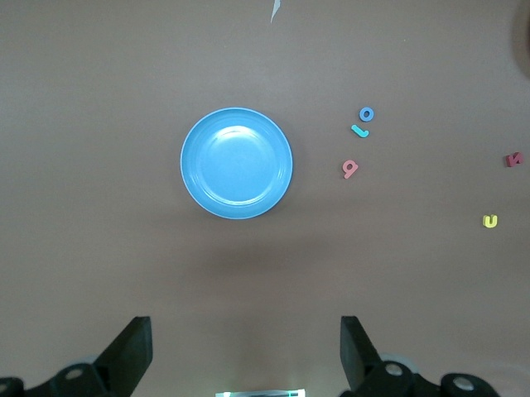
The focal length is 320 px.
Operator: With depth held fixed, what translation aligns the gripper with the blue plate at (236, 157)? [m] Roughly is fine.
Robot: left: 0.05 metres, up: 0.11 metres
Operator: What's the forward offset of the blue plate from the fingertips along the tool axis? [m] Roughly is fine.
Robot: 0.43 metres
